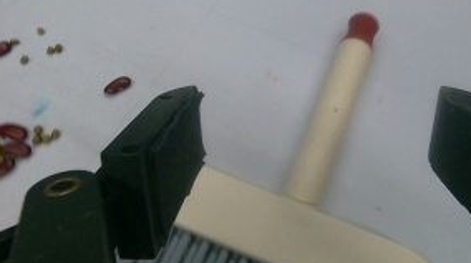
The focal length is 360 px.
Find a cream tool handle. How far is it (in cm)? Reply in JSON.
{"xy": [319, 149], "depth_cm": 20.7}
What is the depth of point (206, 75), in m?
0.23
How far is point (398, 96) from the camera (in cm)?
24.2
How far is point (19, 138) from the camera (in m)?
0.20
